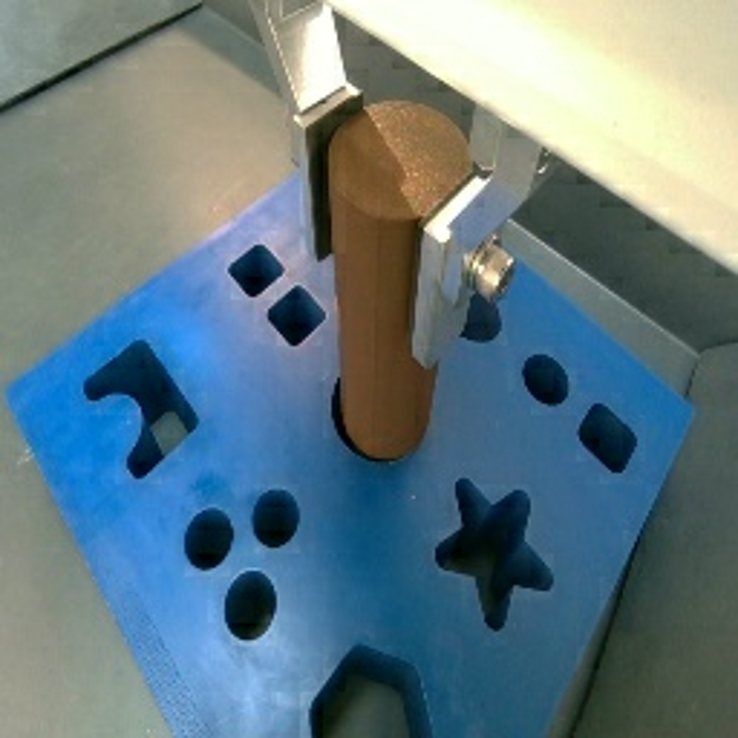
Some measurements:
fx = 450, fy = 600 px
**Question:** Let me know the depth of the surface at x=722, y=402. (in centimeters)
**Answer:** ~25.9 centimeters

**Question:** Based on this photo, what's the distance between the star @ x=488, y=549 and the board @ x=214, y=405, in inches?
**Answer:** ~5.5 inches

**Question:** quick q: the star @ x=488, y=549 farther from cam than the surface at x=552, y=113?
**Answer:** yes

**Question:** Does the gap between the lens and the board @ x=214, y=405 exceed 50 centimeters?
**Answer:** no

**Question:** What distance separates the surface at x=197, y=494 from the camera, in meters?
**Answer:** ~0.183 meters

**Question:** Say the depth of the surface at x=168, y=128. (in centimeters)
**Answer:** ~36.5 centimeters

